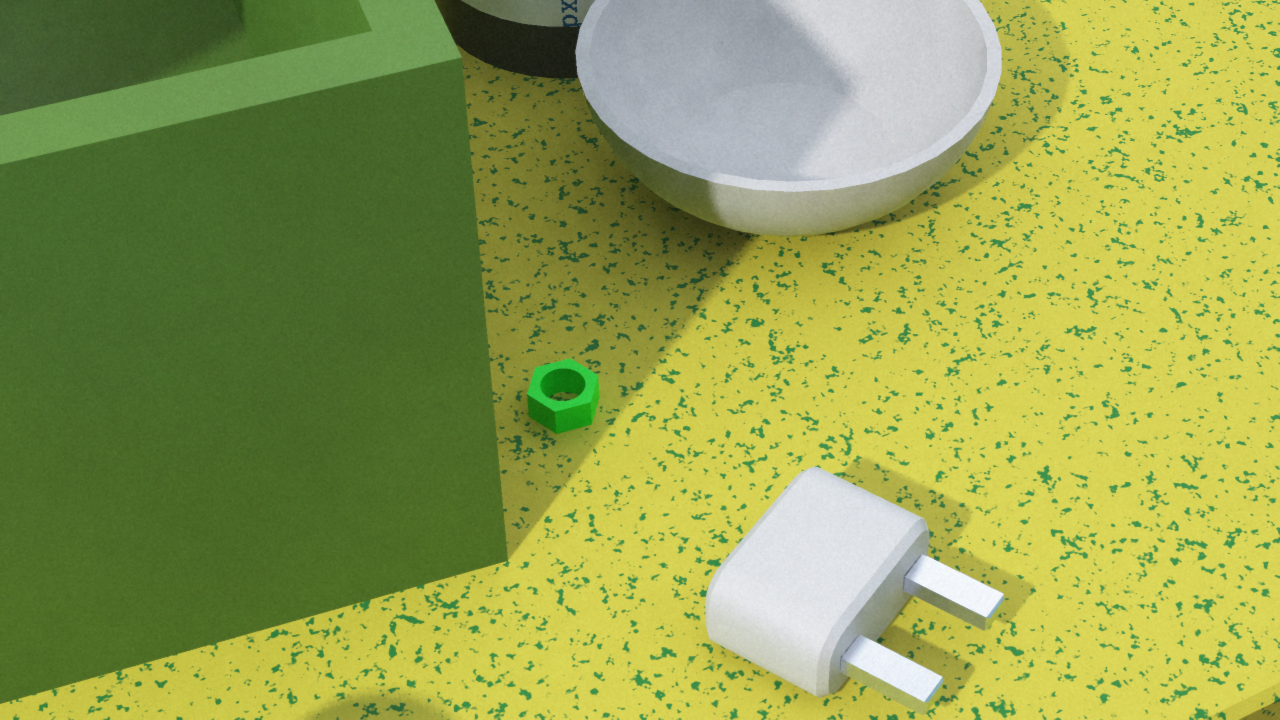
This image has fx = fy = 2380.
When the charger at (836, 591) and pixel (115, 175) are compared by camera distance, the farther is the charger at (836, 591).
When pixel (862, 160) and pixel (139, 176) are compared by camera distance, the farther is pixel (862, 160).
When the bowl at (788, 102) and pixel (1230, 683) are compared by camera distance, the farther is the bowl at (788, 102).
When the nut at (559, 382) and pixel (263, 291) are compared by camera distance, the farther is the nut at (559, 382).
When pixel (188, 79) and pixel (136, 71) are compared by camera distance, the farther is pixel (136, 71).
